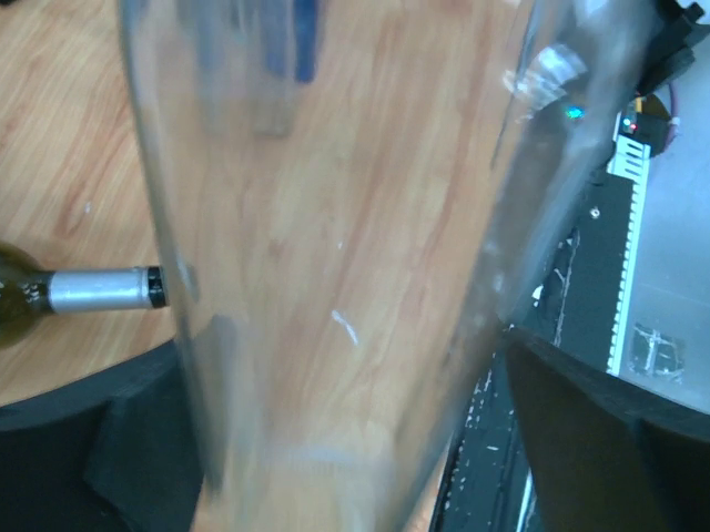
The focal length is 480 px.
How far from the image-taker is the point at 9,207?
0.399 metres

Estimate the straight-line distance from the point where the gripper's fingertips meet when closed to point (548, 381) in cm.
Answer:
5.7

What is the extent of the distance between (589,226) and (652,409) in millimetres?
427

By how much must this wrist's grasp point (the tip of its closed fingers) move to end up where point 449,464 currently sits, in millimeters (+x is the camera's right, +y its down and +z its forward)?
(74, 145, 243)

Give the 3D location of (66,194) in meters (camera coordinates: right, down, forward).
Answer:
(-0.243, -0.060, 0.408)

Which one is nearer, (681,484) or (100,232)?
(681,484)

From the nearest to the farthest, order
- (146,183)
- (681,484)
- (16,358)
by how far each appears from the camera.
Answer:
(681,484), (16,358), (146,183)

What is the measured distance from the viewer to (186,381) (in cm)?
11.6

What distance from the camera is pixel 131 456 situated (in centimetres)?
8.8

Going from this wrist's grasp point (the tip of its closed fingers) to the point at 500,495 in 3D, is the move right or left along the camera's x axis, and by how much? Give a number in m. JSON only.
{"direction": "right", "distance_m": 0.116}

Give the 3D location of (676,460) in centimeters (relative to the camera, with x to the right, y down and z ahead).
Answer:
(4.4, 2.7, 6.3)

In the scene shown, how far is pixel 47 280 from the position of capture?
30.1 cm

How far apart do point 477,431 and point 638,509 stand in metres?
0.349

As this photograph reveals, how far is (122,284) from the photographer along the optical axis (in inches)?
12.01

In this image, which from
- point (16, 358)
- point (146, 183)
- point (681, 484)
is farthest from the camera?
point (146, 183)

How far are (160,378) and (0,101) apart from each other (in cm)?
45.0

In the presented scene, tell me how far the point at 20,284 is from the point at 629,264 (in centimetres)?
50.1

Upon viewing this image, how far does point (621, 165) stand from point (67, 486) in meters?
0.545

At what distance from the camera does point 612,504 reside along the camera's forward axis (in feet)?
0.261

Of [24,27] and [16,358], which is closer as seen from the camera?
[16,358]

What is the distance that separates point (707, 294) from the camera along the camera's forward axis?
0.464 metres

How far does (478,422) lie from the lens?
1.320 ft

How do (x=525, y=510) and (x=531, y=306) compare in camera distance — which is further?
(x=531, y=306)

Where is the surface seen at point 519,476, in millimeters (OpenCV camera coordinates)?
(139, 177, 395)

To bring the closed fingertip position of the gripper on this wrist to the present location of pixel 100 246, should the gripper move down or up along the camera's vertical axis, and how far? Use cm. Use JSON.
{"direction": "up", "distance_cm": 3.6}

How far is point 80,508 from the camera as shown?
0.242 feet

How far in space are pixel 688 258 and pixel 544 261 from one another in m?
0.160
